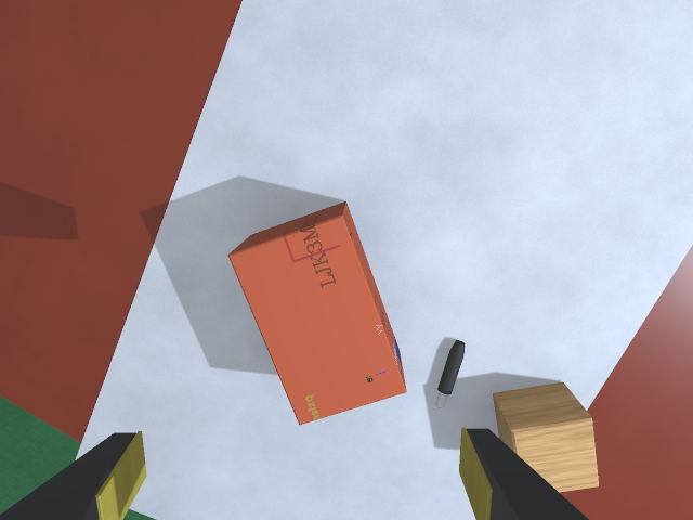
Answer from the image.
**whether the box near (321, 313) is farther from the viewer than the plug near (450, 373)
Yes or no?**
No.

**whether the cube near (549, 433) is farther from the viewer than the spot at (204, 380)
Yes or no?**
No.

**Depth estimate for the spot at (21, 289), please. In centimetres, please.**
30.3 centimetres.

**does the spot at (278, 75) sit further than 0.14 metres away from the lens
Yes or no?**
Yes.

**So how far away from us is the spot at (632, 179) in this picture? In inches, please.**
10.9 inches.

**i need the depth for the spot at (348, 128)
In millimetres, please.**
274 millimetres.

